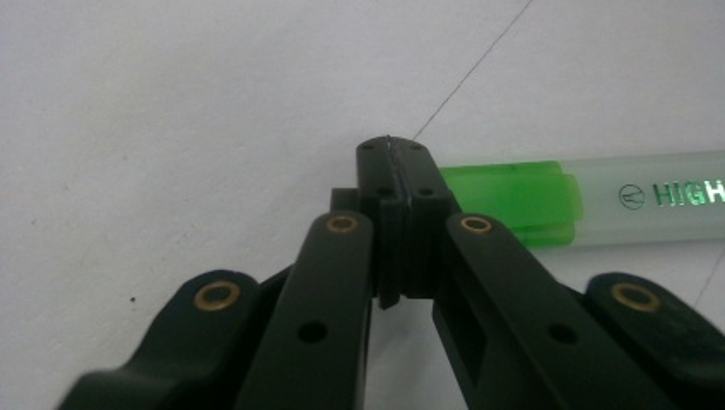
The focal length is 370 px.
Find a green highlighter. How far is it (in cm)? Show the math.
Position in the image: (630, 200)
Endpoints: (582, 159), (587, 242)
Apparent span = √((587 − 582)² + (242 − 159)²) = 83 px
Physical span ≈ 2.4 cm
Depth = focal length × physical span / apparent span = 370 × 2.4 / 83 = 10.7 cm
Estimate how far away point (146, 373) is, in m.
0.05
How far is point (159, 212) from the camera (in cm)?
10.6
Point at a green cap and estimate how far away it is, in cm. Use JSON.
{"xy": [524, 193], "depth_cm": 9.9}
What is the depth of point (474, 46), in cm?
12.3
